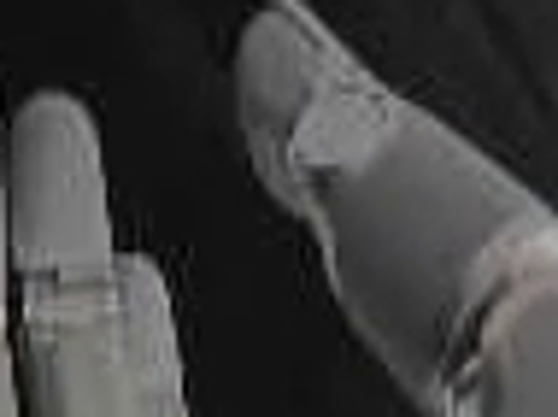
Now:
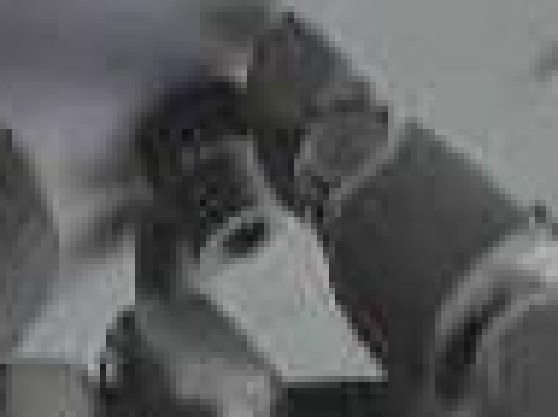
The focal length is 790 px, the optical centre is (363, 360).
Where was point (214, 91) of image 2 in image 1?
out of view
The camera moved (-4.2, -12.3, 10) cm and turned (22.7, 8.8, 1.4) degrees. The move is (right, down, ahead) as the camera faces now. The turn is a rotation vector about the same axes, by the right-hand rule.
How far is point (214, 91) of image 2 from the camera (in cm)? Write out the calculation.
Match in image 1: out of view, so can't triangulate
Estimated depth ~ 12.3 cm
